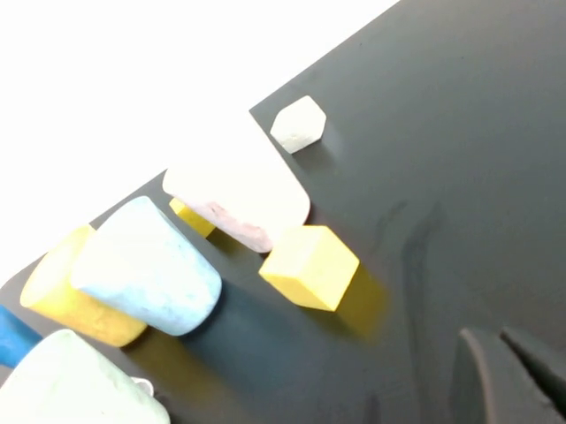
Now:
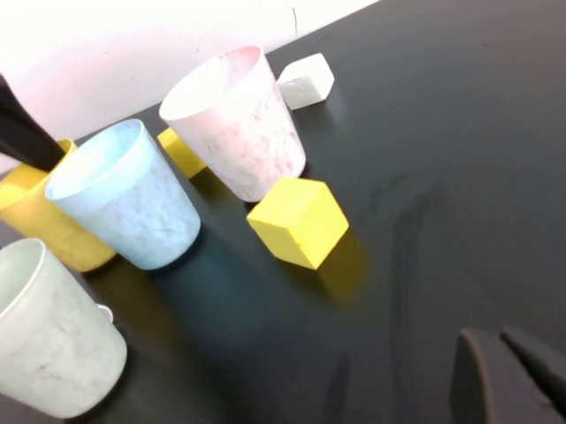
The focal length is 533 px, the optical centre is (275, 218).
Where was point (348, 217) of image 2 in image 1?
[357, 254]
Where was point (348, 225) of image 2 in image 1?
[358, 261]
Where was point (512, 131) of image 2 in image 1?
[499, 142]
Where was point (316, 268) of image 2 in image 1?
[334, 309]
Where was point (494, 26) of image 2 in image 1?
[468, 39]
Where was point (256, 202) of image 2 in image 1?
[268, 253]
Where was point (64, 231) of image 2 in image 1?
[96, 312]
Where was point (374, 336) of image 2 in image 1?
[398, 370]
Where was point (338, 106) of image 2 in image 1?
[334, 141]
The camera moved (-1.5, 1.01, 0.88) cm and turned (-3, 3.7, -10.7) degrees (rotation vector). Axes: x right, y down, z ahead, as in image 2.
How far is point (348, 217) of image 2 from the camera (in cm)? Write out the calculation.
Match in image 1: (357, 254)
Lens distortion: small
Without the rotation = (357, 254) rotated by (3, -3.7, 10.7) degrees = (317, 237)
Parallax in x = 317 - 348 = -31 px
Pixels from centre = 317 - 275 = 42 px
Depth = (focal length * move right - pixels from centre * move ahead) / parallax = (533 * (-1.5) - 42 * 0.88) / (-31) = (-799.5 - 36.96) / (-31) = -836.46 / (-31) = 27.0 cm
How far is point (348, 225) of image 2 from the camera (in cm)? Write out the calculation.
Match in image 1: (358, 261)
Lens distortion: small
Without the rotation = (358, 261) rotated by (3, -3.7, 10.7) degrees = (316, 244)
Parallax in x = 316 - 348 = -32 px
Pixels from centre = 316 - 275 = 41 px
Depth = (focal length * move right - pixels from centre * move ahead) / parallax = (533 * (-1.5) - 41 * 0.88) / (-32) = (-799.5 - 36.08) / (-32) = -835.58 / (-32) = 26.1 cm
